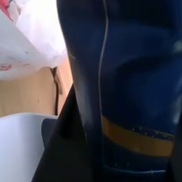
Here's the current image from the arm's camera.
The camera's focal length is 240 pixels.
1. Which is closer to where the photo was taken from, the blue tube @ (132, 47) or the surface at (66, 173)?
The blue tube @ (132, 47).
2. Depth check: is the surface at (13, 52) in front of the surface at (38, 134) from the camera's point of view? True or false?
False.
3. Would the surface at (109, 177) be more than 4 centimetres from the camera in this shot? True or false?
True.
